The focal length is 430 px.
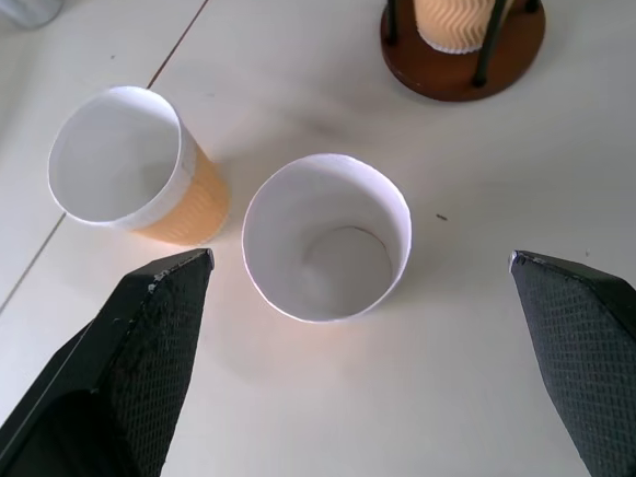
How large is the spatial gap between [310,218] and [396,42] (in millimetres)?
136

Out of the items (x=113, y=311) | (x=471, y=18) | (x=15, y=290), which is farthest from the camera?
(x=15, y=290)

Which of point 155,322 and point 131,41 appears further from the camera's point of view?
point 131,41

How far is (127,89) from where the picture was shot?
0.216 m

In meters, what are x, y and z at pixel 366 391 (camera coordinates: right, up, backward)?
(0.028, -0.088, -0.249)

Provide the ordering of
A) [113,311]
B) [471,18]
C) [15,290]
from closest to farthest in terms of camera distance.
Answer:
[113,311]
[471,18]
[15,290]

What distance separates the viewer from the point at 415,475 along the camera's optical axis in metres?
0.236

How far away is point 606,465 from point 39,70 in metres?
0.428

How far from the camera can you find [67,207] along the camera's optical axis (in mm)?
215

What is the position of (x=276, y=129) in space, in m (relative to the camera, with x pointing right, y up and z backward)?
(-0.028, 0.075, -0.295)

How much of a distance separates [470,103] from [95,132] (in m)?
0.222

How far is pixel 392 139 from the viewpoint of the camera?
10.95 inches

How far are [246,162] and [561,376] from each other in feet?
0.801

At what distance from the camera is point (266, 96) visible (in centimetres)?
30.3

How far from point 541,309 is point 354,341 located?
17.5cm

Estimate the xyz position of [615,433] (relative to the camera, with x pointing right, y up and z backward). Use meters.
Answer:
(0.047, -0.031, -0.067)

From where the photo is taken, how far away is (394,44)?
0.280 metres

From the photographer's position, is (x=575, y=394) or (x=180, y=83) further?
(x=180, y=83)

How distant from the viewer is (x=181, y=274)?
0.083 metres

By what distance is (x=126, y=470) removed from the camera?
0.064 meters

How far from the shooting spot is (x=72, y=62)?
0.344 m

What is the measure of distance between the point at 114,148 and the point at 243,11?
160 mm
